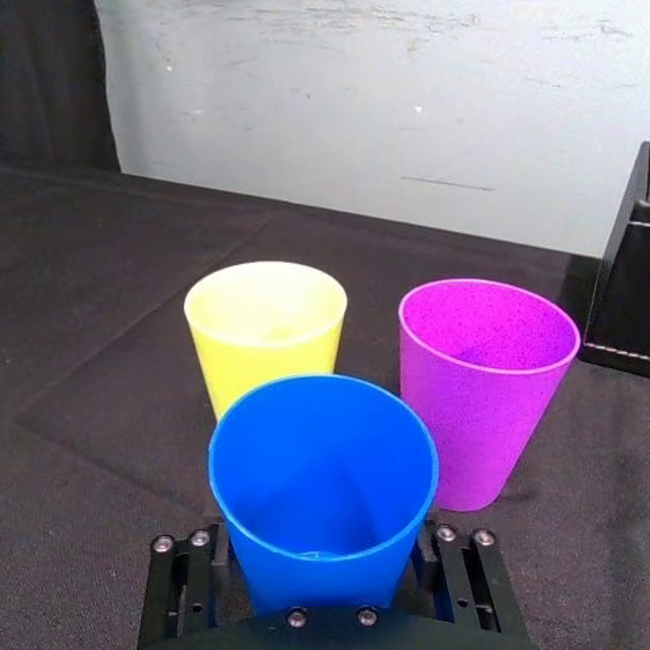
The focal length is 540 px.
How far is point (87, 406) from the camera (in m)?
0.282
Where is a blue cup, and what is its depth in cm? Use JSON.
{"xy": [322, 463], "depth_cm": 18.2}
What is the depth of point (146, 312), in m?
0.360
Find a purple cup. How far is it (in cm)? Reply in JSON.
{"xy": [488, 348], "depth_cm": 23.0}
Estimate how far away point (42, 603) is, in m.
0.193
